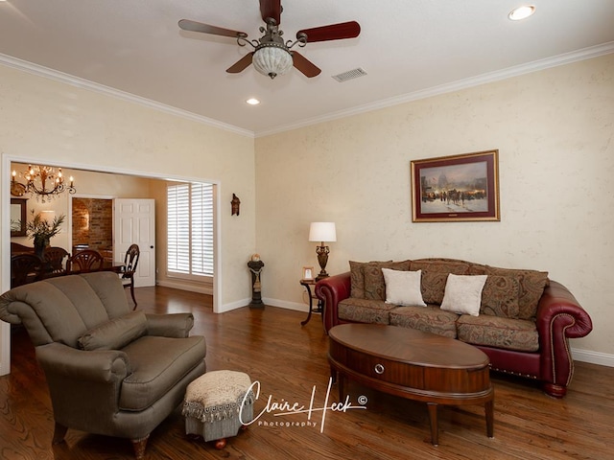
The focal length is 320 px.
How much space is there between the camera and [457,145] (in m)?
3.94

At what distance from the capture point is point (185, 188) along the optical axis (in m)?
7.26

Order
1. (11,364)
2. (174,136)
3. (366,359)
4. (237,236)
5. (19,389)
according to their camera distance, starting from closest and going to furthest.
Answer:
(366,359)
(19,389)
(11,364)
(174,136)
(237,236)

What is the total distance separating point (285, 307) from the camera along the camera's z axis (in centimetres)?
551

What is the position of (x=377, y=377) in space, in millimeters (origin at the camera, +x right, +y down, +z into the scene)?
(489, 1021, 2229)

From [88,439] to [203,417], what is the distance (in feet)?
2.81

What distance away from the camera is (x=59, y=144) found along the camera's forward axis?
3535 millimetres

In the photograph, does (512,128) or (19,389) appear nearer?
(19,389)

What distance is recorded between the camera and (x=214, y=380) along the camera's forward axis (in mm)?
2148

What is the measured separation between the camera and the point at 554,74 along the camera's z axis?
3.38 m

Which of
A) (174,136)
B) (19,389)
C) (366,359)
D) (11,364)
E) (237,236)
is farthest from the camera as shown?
(237,236)

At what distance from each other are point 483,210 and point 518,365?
5.72 ft

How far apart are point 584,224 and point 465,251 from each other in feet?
3.72

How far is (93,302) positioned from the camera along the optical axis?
7.80 feet

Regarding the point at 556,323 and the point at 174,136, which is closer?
the point at 556,323

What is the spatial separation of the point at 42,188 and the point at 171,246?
2.77 m

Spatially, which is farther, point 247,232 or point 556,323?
point 247,232

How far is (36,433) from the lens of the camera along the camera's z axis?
2.18m

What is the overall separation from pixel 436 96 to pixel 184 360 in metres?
4.04

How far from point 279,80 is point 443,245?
2817 millimetres

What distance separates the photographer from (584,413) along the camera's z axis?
2.36m

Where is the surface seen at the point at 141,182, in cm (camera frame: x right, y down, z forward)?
(-423, -121, 821)

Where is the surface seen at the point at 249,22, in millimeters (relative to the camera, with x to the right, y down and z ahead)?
(-477, -1737, 2688)
